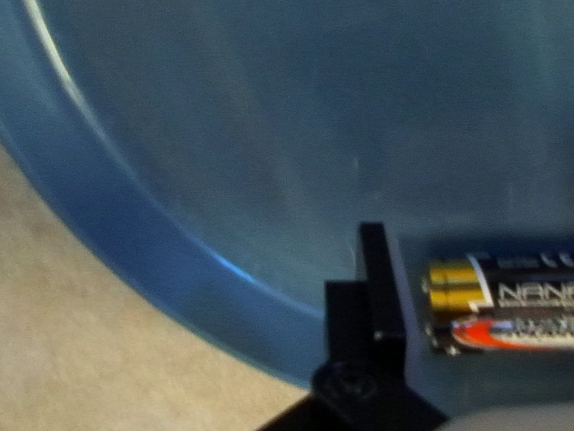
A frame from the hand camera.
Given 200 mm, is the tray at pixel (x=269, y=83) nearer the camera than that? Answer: Yep.
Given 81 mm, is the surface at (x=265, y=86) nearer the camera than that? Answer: Nope.
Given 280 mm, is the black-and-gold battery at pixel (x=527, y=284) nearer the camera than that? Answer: Yep.
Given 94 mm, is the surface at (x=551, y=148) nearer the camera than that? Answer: Nope.
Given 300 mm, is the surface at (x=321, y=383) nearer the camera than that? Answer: Yep.
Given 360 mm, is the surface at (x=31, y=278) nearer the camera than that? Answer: Yep.
